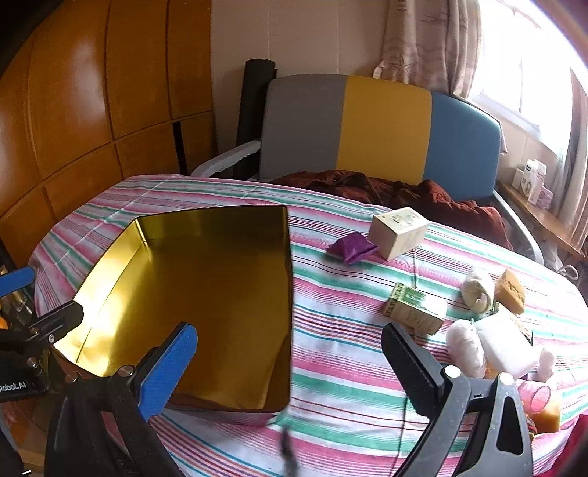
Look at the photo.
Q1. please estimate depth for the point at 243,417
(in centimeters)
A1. 14 centimeters.

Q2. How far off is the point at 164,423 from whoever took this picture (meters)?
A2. 0.14 meters, roughly.

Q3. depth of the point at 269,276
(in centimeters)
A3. I'd say 30 centimeters.

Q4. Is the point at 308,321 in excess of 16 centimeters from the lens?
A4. Yes.

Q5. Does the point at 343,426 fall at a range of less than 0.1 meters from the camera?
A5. No.

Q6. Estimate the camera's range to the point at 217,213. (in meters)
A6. The point at 217,213 sits about 0.34 meters away.

